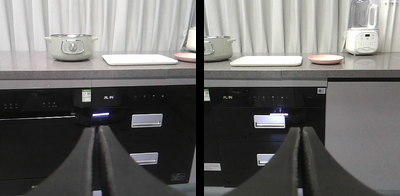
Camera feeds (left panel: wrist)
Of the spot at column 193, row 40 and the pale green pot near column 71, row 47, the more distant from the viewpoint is the spot at column 193, row 40.
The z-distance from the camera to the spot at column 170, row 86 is one hundred two centimetres.
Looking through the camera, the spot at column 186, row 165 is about one hundred twenty-one centimetres away.
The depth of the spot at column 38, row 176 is one hundred eleven centimetres.
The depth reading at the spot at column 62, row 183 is seven centimetres.
